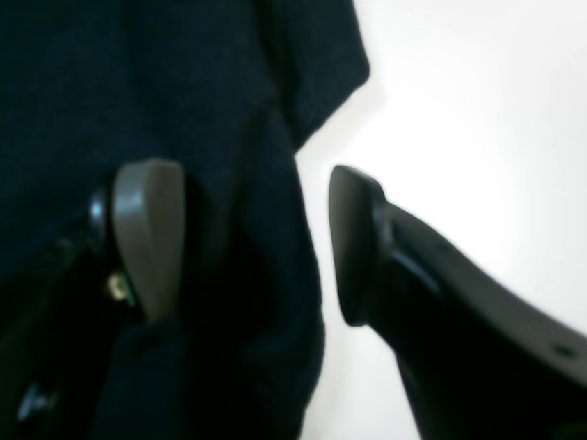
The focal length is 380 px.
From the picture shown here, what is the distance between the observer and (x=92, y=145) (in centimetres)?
12.2

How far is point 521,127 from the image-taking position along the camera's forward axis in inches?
6.55

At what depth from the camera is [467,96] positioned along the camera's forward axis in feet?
0.527

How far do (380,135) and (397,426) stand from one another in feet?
0.387

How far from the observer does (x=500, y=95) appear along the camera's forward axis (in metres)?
0.163

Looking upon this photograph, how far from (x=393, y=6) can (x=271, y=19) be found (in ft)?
0.179

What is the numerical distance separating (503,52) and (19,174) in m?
0.189

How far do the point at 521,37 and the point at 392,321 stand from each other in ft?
0.471

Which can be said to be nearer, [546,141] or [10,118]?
[10,118]

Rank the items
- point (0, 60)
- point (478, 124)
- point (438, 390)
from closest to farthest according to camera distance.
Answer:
1. point (438, 390)
2. point (0, 60)
3. point (478, 124)

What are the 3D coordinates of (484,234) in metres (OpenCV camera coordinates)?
(0.078, 0.006, 0.165)

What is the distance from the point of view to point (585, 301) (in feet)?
0.581

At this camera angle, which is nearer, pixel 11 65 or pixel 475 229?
pixel 11 65

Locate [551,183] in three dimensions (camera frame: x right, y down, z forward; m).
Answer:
(0.107, -0.015, 0.171)

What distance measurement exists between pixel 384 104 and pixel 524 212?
0.246ft

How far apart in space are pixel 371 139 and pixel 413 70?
0.032m

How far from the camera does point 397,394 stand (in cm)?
16.0

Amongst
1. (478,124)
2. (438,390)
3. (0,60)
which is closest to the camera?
(438,390)

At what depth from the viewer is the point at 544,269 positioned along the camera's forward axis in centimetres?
17.2

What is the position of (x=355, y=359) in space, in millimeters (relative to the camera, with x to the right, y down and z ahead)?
(24, 56, 156)

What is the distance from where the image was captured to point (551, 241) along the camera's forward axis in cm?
17.2

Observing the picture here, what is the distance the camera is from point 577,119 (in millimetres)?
171

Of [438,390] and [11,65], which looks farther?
[11,65]
